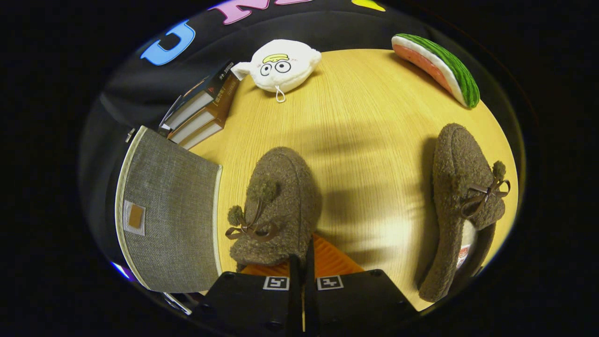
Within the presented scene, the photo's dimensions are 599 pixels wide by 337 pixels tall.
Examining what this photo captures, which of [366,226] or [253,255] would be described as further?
[366,226]

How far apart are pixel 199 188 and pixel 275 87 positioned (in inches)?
9.89

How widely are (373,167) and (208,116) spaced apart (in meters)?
0.331

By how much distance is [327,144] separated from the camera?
0.205 metres

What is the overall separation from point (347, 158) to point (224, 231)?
22.6 cm

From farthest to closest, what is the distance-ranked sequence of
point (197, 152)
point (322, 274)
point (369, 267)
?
point (197, 152)
point (369, 267)
point (322, 274)

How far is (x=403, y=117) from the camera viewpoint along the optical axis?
0.588ft

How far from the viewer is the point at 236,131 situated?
29.3 cm

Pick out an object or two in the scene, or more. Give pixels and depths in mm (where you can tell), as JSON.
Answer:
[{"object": "watermelon-slice plush", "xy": [437, 65]}, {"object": "white plush toy", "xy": [282, 65], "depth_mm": 216}, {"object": "storage box", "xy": [171, 210]}]

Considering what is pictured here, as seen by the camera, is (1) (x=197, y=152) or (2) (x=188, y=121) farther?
(1) (x=197, y=152)

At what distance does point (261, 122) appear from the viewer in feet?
0.894

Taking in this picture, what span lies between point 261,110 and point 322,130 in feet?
0.530

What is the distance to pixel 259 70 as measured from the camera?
0.753ft

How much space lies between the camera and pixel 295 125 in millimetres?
239

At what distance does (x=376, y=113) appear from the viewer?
197 millimetres

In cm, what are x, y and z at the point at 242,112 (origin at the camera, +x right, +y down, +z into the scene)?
(-14.4, -16.8, 31.5)

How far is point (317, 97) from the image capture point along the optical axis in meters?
0.251

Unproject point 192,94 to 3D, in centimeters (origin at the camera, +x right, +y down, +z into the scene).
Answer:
(-25.3, -20.9, 23.1)
